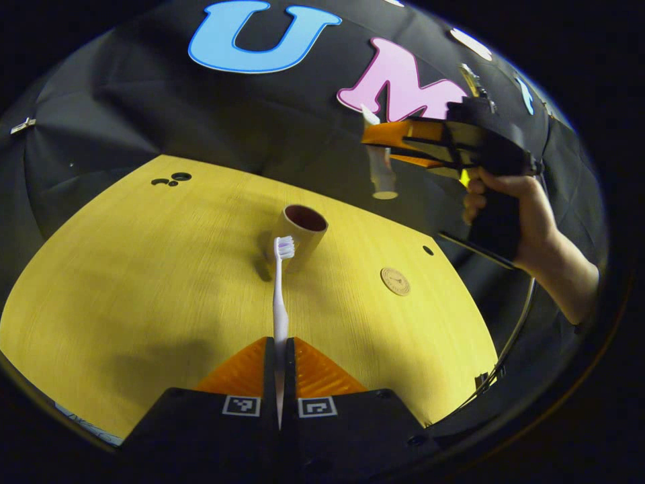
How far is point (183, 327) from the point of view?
0.619ft

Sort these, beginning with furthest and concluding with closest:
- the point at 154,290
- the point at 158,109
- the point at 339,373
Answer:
the point at 158,109 → the point at 154,290 → the point at 339,373

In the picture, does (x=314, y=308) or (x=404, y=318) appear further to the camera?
(x=404, y=318)

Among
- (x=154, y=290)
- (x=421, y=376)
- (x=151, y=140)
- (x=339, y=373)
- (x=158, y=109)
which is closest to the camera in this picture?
(x=339, y=373)

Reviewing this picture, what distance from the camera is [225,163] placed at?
1.717 ft

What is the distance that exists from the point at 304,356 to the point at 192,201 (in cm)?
40.7

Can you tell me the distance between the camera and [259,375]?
0.271ft

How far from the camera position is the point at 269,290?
30.0 cm

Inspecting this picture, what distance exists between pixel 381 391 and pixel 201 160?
2.159 feet

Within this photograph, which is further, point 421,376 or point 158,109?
point 158,109

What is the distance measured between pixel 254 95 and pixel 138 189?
0.359 m

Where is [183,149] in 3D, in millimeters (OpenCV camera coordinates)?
(-371, -301, 455)

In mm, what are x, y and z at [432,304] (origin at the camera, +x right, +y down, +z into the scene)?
(290, 174, 485)

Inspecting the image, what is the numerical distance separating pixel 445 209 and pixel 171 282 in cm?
88.0

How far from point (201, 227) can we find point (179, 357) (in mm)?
250

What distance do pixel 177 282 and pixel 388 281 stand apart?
16.29 inches

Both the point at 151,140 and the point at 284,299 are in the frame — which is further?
the point at 151,140

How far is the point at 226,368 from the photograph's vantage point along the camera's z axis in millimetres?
84

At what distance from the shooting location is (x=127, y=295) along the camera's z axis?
0.565 feet

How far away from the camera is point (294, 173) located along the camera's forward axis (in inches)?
22.79

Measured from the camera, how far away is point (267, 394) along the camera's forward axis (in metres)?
0.067

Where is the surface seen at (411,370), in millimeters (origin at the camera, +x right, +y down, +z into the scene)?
(167, 244, 287)

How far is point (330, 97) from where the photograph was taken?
404mm
